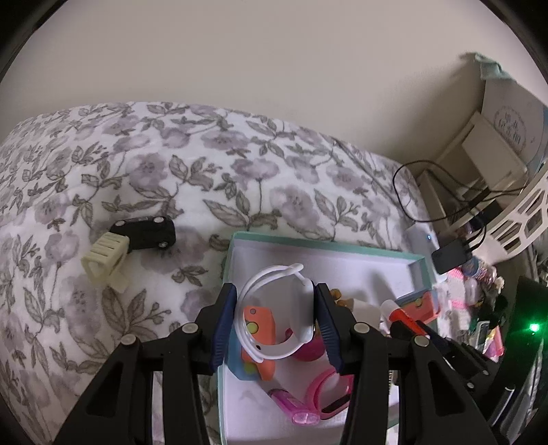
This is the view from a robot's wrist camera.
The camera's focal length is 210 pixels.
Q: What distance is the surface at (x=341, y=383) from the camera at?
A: The depth at the surface at (x=341, y=383) is 181 millimetres.
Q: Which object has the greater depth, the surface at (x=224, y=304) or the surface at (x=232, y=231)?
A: Ranking the surface at (x=224, y=304) and the surface at (x=232, y=231) by depth, the farther comes out as the surface at (x=232, y=231).
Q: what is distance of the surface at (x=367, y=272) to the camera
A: The surface at (x=367, y=272) lies at roughly 261 millimetres from the camera.
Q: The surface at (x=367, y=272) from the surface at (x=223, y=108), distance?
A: distance from the surface at (x=367, y=272) to the surface at (x=223, y=108) is roughly 389 millimetres
